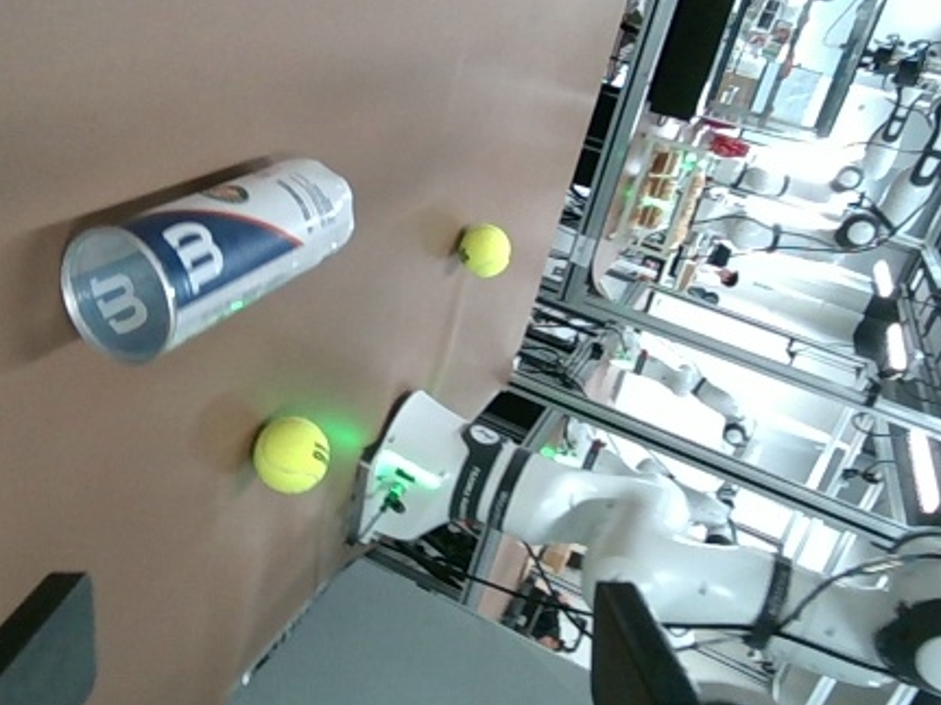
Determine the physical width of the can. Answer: 7 centimeters
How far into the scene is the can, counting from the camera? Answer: 44 centimeters
